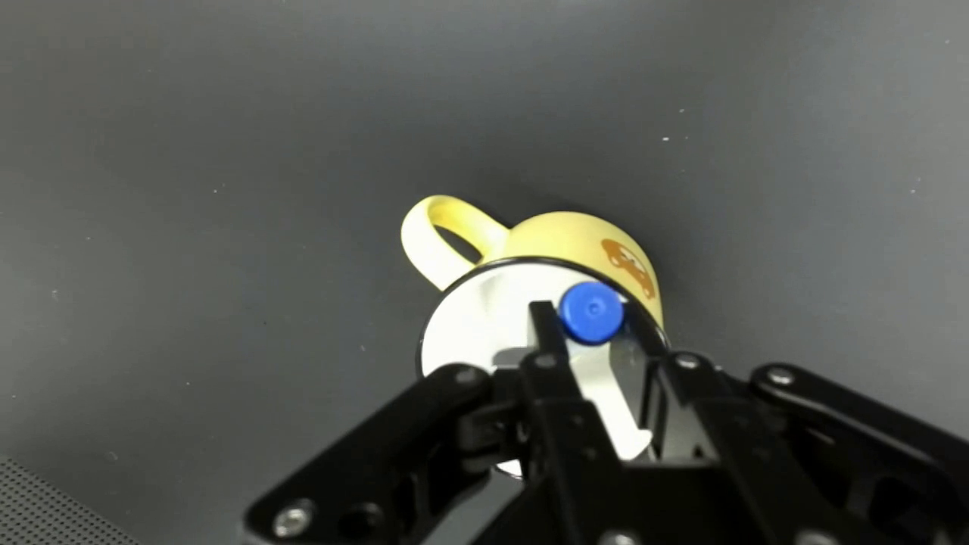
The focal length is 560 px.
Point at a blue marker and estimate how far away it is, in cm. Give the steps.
Position in the image: (593, 313)
Opposite edges: (588, 281), (595, 345)
Apparent size = √((595 - 588)² + (345 - 281)²) = 64 px
Real size ≈ 1.9 cm
Depth = focal length × real size / apparent size = 560 × 1.9 / 64 = 16.6 cm
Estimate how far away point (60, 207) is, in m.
0.355
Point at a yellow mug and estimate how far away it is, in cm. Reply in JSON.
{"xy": [564, 236], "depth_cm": 21.9}
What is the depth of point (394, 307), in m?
0.316
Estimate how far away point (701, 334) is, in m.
0.275
